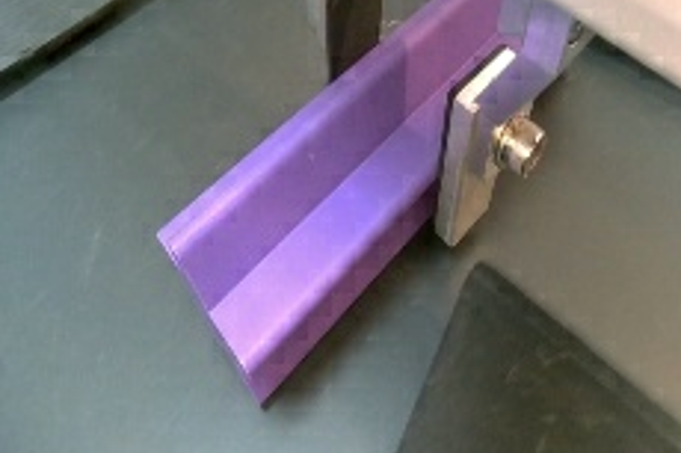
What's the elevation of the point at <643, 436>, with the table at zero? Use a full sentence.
The point at <643, 436> is 35 millimetres above the table.
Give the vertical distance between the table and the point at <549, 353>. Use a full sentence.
The point at <549, 353> is 35 millimetres above the table.
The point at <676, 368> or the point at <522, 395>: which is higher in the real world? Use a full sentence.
The one that's higher is the point at <522, 395>.
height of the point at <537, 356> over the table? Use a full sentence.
The point at <537, 356> is 34 millimetres above the table.
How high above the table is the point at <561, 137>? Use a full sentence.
The point at <561, 137> is 0 millimetres above the table.
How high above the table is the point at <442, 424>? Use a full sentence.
The point at <442, 424> is 16 millimetres above the table.
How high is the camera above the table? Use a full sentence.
The camera is 118 millimetres above the table.
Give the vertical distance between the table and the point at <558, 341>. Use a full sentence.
The point at <558, 341> is 36 millimetres above the table.
